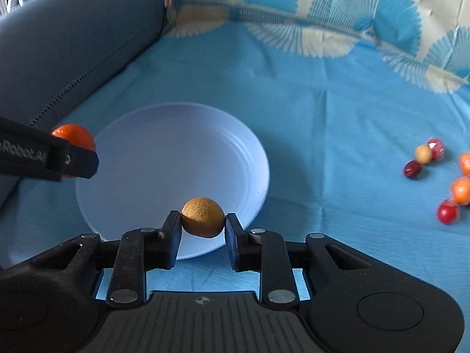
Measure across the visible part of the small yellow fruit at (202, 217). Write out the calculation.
Real size ≈ 2.0 cm
Endpoints: (199, 236), (206, 197)
Size in pixels = √((206 - 199)² + (236 - 197)²) = 40 px
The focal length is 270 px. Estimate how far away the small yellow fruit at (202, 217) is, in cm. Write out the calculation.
Distance from the camera = focal length · real size / size in pixels = 270 · 2.0 / 40 = 13.5 cm
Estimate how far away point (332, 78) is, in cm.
40.6
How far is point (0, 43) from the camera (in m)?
0.244
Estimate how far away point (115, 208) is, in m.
0.250
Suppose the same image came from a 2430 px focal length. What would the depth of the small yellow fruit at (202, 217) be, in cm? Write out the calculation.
Distance from the camera = focal length · real size / size in pixels = 2430 · 2.0 / 40 = 121.5 cm
